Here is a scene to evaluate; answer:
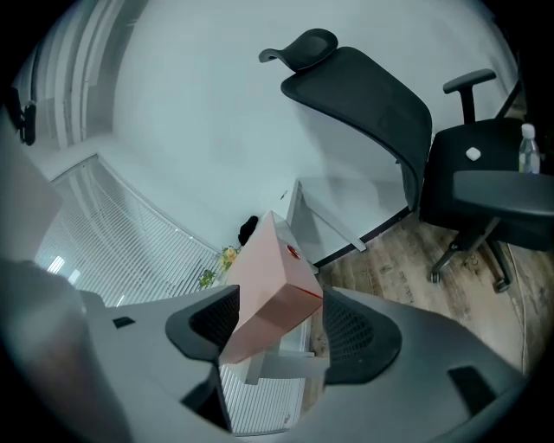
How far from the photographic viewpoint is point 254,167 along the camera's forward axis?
2.386 ft

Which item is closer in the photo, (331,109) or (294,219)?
(331,109)

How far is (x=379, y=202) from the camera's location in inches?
27.82

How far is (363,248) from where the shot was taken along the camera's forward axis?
885mm

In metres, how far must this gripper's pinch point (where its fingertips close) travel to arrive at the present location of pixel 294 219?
0.40

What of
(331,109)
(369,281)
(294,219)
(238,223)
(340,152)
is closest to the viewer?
(331,109)

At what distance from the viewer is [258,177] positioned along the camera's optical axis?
76.2cm

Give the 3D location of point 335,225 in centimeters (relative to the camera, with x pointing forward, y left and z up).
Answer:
(82.3, -37.5, -2.5)

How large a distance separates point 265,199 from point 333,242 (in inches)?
23.54

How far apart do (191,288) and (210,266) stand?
19.1cm

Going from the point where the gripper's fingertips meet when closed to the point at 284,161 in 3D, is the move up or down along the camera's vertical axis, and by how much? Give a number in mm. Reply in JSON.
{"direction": "up", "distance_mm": 383}

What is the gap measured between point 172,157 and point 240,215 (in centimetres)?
68.2

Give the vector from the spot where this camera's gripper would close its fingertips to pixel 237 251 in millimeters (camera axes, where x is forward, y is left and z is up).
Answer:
(611, 226, -116)

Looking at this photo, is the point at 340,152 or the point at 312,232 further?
the point at 312,232

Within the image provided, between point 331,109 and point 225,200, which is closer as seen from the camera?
point 331,109

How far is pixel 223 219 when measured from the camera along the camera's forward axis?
1009 millimetres

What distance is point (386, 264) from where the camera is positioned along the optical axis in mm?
689

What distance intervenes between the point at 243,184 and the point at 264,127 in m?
0.36

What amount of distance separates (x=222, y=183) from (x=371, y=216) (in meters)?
1.03

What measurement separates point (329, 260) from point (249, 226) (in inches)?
28.56

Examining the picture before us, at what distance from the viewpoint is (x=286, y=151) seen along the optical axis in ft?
2.12

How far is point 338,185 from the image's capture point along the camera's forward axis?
2.306ft

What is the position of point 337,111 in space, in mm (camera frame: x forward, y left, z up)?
(247, -143, 270)

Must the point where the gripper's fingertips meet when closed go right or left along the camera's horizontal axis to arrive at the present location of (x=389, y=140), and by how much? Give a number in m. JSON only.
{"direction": "right", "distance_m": 0.290}

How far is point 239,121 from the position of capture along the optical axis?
577 mm

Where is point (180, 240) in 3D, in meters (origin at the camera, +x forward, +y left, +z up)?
(0.755, 0.659, -0.130)

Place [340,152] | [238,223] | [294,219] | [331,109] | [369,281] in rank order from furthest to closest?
[238,223], [369,281], [340,152], [294,219], [331,109]
